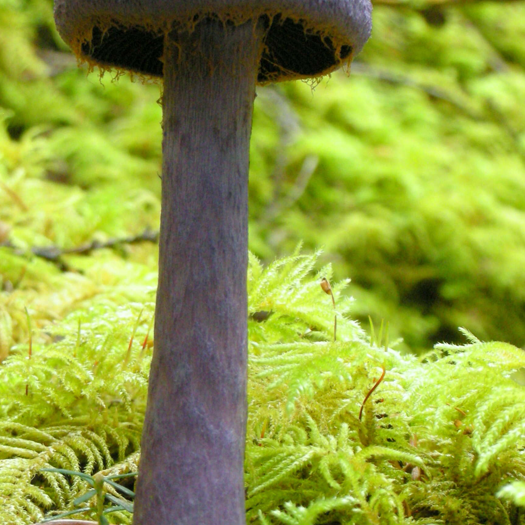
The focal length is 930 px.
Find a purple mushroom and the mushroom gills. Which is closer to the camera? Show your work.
Purple mushroom: at (196, 417), depth ≈ 14.6 cm
Mushroom gills: at (273, 63), depth ≈ 16.7 cm
Depths: 14.6 < 16.7
Answer: purple mushroom
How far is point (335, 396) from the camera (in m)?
0.186
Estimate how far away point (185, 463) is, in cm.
14.6
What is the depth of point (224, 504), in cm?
14.6
